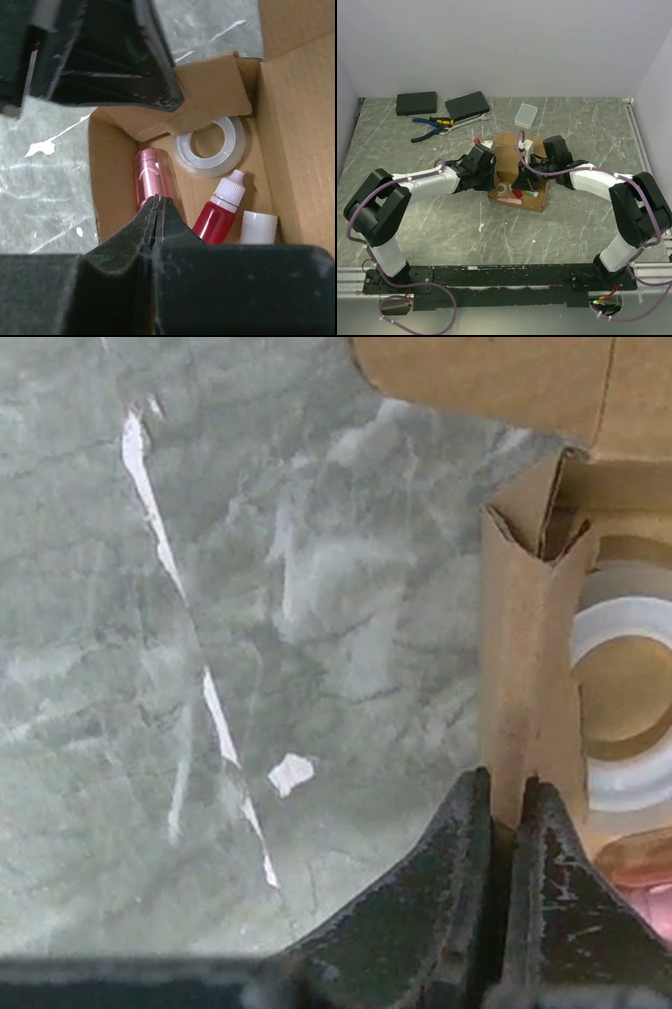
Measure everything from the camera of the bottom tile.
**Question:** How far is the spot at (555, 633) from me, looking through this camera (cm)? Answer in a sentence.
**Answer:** The distance from the camera to the spot at (555, 633) is 12.4 centimeters.

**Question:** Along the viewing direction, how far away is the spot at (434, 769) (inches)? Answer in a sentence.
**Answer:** Seen from the camera, the spot at (434, 769) lies at a depth of 6.8 inches.

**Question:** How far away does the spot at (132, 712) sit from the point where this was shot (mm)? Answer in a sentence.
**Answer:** The depth of the spot at (132, 712) is 165 millimeters.

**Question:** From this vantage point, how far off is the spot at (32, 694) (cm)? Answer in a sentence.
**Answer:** The camera is separated from the spot at (32, 694) by 16.3 centimeters.

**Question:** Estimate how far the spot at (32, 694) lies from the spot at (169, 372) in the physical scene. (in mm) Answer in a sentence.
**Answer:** The distance of the spot at (169, 372) from the spot at (32, 694) is about 55 millimeters.

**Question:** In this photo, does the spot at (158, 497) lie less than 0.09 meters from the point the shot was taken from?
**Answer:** No

